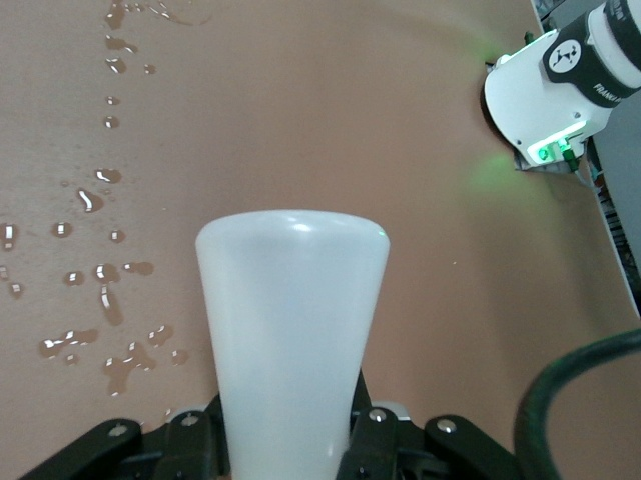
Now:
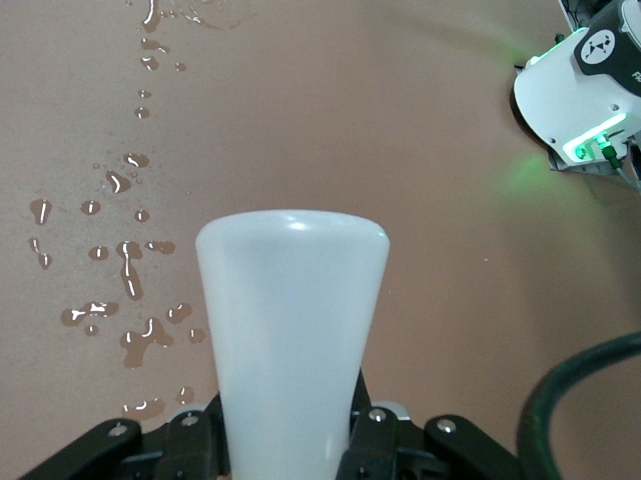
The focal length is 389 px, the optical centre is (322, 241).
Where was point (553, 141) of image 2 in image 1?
[519, 143]
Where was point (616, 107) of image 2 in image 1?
[578, 115]
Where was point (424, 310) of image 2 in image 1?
[397, 316]
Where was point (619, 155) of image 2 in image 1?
[577, 155]
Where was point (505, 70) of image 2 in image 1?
[476, 67]
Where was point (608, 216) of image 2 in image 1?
[564, 213]
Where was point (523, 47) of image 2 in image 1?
[493, 41]
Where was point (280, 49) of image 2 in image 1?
[255, 47]
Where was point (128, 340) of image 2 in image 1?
[110, 367]
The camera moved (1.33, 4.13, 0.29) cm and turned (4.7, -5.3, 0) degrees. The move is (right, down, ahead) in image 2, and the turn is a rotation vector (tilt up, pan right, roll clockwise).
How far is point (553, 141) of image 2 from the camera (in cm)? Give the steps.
In image 1: (519, 143)
Lens distortion: small
Corrected for the turn = (519, 143) rotated by (-4.7, 5.3, 0) degrees = (563, 172)
Shift in y = 172 - 141 = 31 px
Pixels from centre = 172 - 241 = -69 px
Depth = (focal length · move down - pixels from centre · move ahead) / shift = (389 · 4.13 - (-69) · 0.29) / 31 = (1606.57 - (-20.01)) / 31 = 1626.58 / 31 = 52.5 cm
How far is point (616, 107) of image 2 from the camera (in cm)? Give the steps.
In image 1: (578, 115)
Lens distortion: small
Corrected for the turn = (578, 115) rotated by (-4.7, 5.3, 0) degrees = (626, 142)
Shift in y = 142 - 107 = 35 px
Pixels from centre = 142 - 241 = -99 px
Depth = (focal length · move down - pixels from centre · move ahead) / shift = (389 · 4.13 - (-99) · 0.29) / 35 = (1606.57 - (-28.71)) / 35 = 1635.28 / 35 = 46.7 cm
